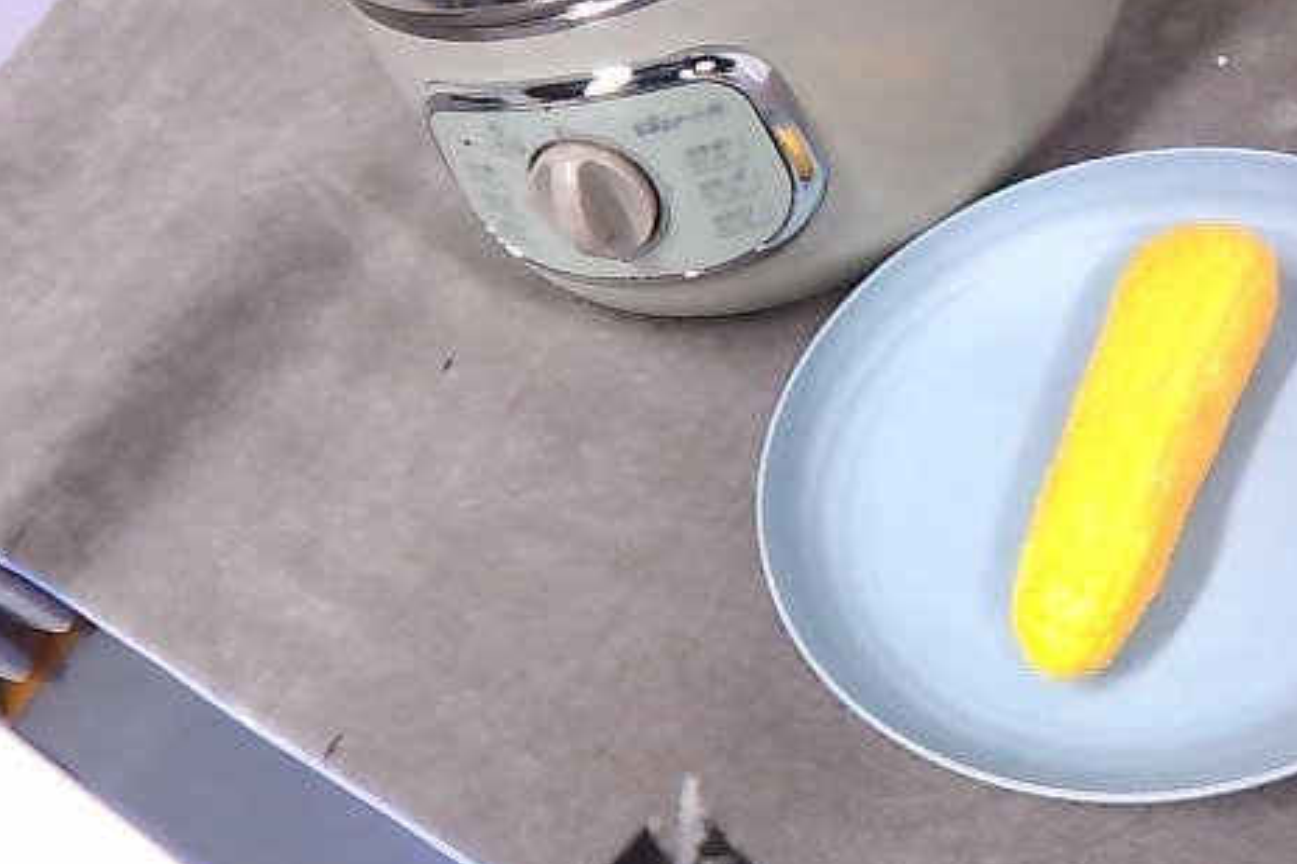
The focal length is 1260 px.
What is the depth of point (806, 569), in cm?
36.4
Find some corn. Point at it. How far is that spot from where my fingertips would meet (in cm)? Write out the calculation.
Where the fingertips would meet: at (680, 853), depth ≈ 13.4 cm
Corn: at (1178, 348), depth ≈ 32.0 cm
Forward = object depth - fingertip depth = 32.0 - 13.4 = 18.6 cm
Right of the fingertips ≈ 12.6 cm
Down from the fingertips ≈ -9.2 cm
Straight-line distance = √(forward² + right² + down²) = √(18.6² + 12.6² + (-9.2)²) = 24.3 cm
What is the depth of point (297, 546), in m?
0.472
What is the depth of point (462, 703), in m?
0.408
